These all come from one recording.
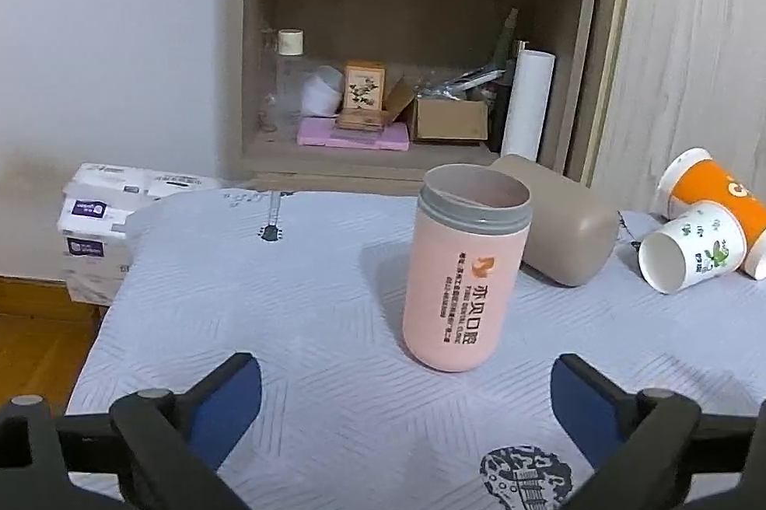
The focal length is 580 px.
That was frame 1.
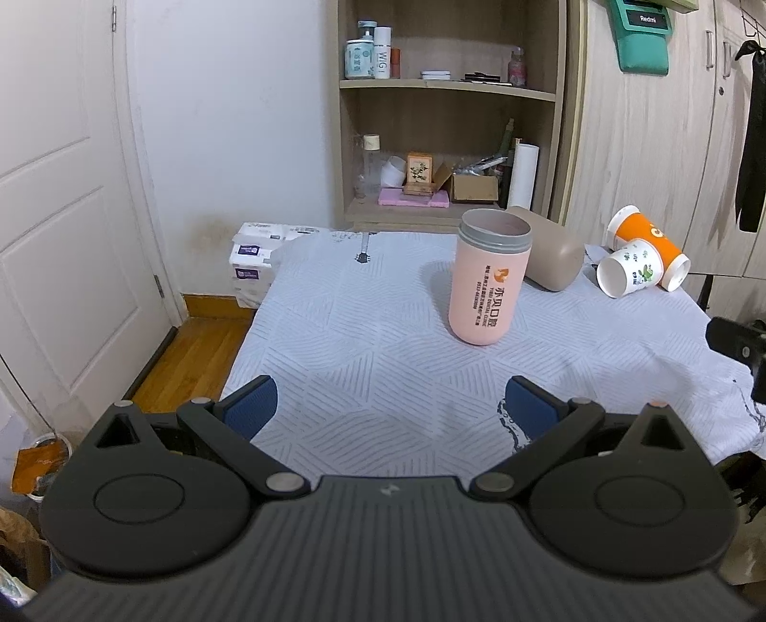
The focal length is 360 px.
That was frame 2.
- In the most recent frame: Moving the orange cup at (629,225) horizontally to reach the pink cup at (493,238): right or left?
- left
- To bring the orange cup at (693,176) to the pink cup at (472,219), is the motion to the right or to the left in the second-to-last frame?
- left
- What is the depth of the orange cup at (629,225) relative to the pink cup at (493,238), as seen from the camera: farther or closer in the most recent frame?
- farther
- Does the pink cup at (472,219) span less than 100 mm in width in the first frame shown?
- yep
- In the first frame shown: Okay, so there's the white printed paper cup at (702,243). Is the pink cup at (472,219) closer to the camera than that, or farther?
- closer
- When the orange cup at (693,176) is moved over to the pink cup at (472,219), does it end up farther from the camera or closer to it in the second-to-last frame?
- closer
